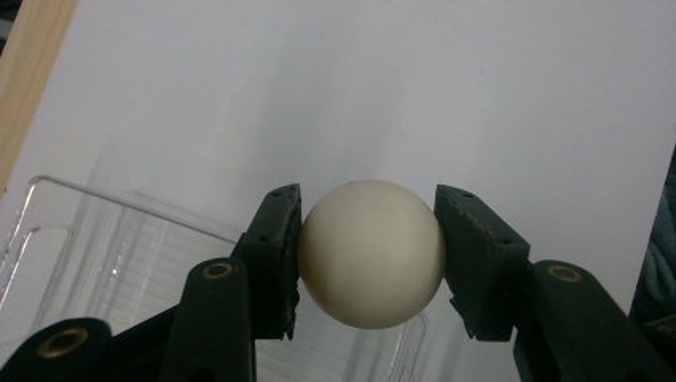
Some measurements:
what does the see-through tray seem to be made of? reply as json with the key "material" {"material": "plastic"}
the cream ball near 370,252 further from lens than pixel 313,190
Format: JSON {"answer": false}
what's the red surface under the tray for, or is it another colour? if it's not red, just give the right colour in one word white
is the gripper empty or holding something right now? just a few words holding something
